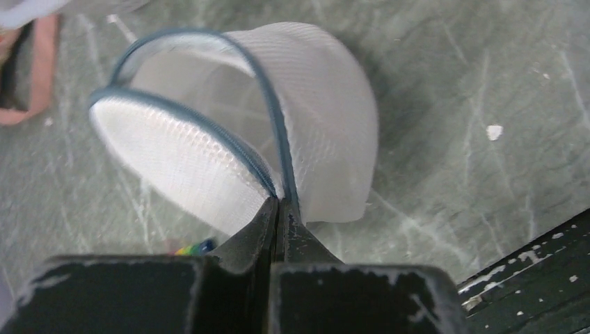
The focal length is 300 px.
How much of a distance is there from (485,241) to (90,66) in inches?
17.18

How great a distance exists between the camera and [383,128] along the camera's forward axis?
0.231 meters

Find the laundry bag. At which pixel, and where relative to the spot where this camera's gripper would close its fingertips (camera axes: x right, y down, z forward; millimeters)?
(182, 158), offset (-54, -23, 13)

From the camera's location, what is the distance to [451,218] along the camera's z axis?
0.723 ft

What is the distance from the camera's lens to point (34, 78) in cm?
37.7

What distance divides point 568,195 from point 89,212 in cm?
48.7

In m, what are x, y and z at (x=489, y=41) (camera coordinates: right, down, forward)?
(0.129, -0.084, 0.197)

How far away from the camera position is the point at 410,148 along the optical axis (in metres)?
0.225

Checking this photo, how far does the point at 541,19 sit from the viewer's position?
18.5 cm

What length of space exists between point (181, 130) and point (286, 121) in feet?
0.168

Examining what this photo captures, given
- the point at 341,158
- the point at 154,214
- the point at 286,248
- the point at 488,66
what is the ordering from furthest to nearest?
the point at 154,214, the point at 488,66, the point at 341,158, the point at 286,248

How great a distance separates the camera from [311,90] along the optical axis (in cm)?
16.2

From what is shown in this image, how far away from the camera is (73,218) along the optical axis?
0.404 metres

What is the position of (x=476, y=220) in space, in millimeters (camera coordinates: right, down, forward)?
(131, 37, 214)

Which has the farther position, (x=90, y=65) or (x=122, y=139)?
(x=90, y=65)

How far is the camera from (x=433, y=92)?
0.701 feet

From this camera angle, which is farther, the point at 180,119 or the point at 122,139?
the point at 122,139

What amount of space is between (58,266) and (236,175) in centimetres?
11.6
